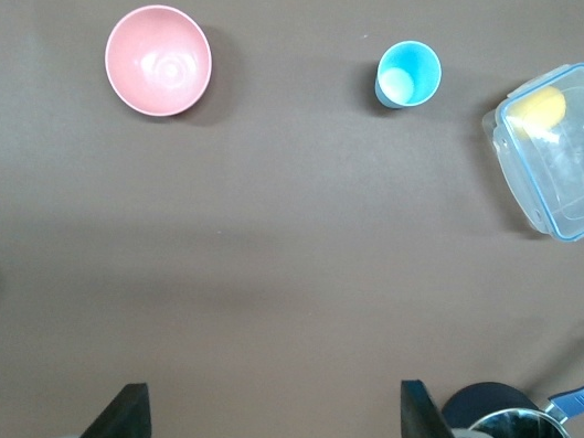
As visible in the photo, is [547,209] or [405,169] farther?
[405,169]

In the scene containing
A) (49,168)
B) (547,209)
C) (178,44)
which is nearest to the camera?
(547,209)

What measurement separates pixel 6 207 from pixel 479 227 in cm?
67.9

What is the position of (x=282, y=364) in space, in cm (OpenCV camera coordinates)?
(-1.5, 21.8, 63.2)

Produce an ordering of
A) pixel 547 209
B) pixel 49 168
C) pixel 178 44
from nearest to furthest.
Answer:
pixel 547 209
pixel 178 44
pixel 49 168

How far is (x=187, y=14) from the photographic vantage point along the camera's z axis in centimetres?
58.4

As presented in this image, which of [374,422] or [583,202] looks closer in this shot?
[583,202]

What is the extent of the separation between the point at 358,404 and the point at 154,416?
0.312m

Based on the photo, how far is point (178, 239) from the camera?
617mm

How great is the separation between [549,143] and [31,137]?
2.288ft

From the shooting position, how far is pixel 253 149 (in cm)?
60.1

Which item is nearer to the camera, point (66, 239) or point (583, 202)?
point (583, 202)

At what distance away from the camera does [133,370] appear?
0.641 m

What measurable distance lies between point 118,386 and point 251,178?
375 millimetres

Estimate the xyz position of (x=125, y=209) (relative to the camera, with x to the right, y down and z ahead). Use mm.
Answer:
(-237, -14, 615)

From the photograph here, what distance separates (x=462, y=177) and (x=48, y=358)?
0.665m

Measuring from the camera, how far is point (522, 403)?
571 millimetres

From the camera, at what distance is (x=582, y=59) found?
574mm

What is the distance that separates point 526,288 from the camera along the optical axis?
1.999 ft

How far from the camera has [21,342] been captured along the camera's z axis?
0.642m

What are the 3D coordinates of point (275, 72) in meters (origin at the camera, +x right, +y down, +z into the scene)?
(-0.022, -0.200, 0.589)

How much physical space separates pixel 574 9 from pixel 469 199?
11.31 inches

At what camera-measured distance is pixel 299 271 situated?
61.6cm
